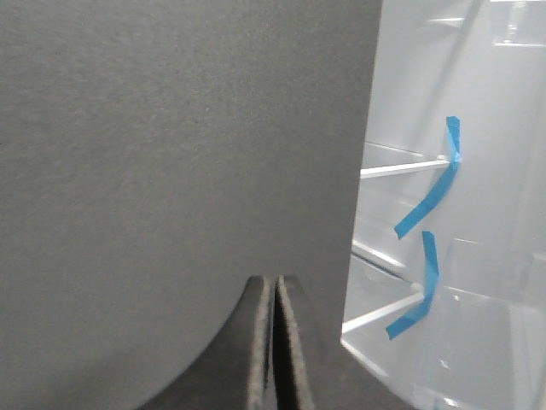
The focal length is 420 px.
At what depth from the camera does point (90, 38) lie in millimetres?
200

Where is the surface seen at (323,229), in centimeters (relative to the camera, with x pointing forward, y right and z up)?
(32.3, 3.9, -3.2)

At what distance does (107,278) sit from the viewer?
0.759 feet

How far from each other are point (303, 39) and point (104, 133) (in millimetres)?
138

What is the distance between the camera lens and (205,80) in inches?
9.53

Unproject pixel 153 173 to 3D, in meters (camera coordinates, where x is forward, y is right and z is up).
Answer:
(0.233, -0.067, 0.008)

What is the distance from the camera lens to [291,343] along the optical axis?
8.0 centimetres

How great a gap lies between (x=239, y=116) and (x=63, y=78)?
0.099 metres

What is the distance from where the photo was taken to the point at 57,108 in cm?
19.7

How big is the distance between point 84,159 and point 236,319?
0.154 meters

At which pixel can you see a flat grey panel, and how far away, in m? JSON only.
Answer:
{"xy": [171, 154], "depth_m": 0.237}

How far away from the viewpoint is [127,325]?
0.810ft

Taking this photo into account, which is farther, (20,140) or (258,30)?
(258,30)

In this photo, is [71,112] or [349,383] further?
[71,112]

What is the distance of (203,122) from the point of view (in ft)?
0.806

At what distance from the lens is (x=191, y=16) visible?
0.755 feet

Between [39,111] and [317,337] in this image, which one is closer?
[317,337]
